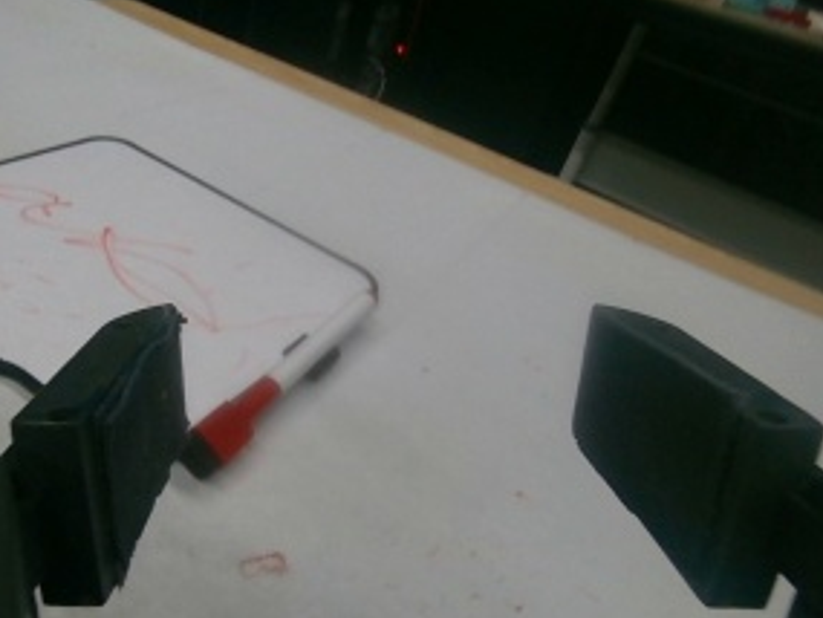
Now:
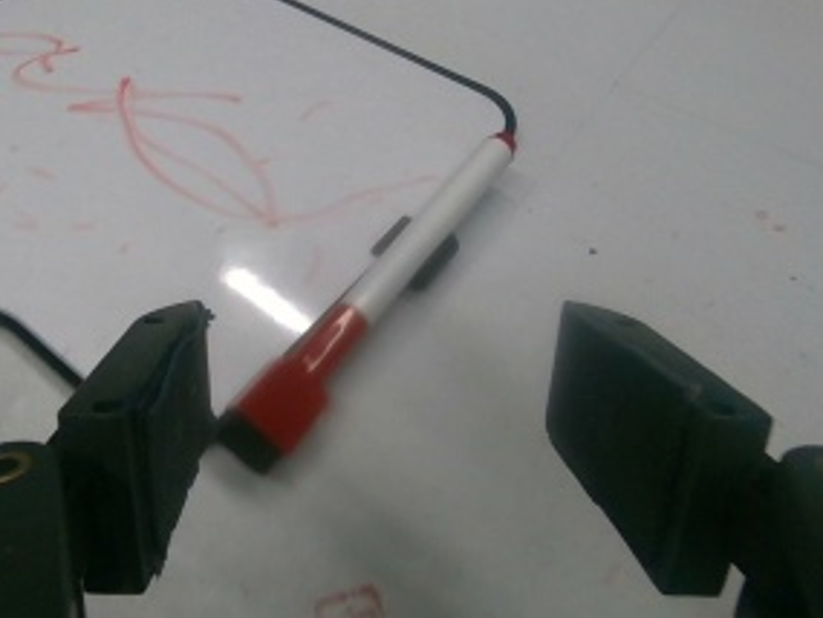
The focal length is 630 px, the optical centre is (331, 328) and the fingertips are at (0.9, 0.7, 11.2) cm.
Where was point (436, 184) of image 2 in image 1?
[325, 317]
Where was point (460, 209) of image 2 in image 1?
[342, 331]
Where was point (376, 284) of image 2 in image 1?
[287, 368]
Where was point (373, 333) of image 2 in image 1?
[283, 400]
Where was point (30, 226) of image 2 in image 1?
[33, 312]
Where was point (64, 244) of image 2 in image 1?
[61, 326]
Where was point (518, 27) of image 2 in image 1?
[380, 233]
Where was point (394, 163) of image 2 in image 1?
[297, 302]
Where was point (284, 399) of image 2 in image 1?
[225, 428]
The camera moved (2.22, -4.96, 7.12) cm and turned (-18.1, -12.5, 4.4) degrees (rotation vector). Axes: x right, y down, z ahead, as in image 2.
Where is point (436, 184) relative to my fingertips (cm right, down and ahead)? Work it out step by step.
Same point in image 1: (325, 317)
Lens distortion: small
Without the rotation = (325, 317) rotated by (18.1, 12.5, -4.4) degrees = (460, 101)
Parallax in y = 101 - 184 = -83 px
Pixels from centre = 101 - 328 = -227 px
Depth = (focal length × move down - pixels from centre × move ahead) / parallax = (630 × (-4.96) - (-227) × 7.12) / (-83) = (-3124.8 - (-1616.24)) / (-83) = -1508.56 / (-83) = 18.2 cm
Right of the camera = (x - centre x) × depth / focal length = (436 - 331) × 18.2 / 630 = 3.0 cm
Down from the camera = (y - centre y) × depth / focal length = (184 - 328) × 18.2 / 630 = -4.2 cm
Offset = (right, down, depth) - fingertips = (3.0, -4.2, 18.2) - (0.9, 0.7, 11.2) = (2.1, -4.9, 7.0) cm
Between the fingers? no
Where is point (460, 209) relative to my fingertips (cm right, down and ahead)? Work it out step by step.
Same point in image 1: (342, 331)
Lens distortion: small
Without the rotation = (342, 331) rotated by (18.1, 12.5, -4.4) degrees = (480, 115)
Parallax in y = 115 - 209 = -94 px
Pixels from centre = 115 - 328 = -213 px
Depth = (focal length × move down - pixels from centre × move ahead) / parallax = (630 × (-4.96) - (-213) × 7.12) / (-94) = (-3124.8 - (-1516.56)) / (-94) = -1608.24 / (-94) = 17.1 cm
Right of the camera = (x - centre x) × depth / focal length = (460 - 331) × 17.1 / 630 = 3.5 cm
Down from the camera = (y - centre y) × depth / focal length = (209 - 328) × 17.1 / 630 = -3.2 cm
Offset = (right, down, depth) - fingertips = (3.5, -3.2, 17.1) - (0.9, 0.7, 11.2) = (2.6, -3.9, 5.9) cm
Between the fingers? no
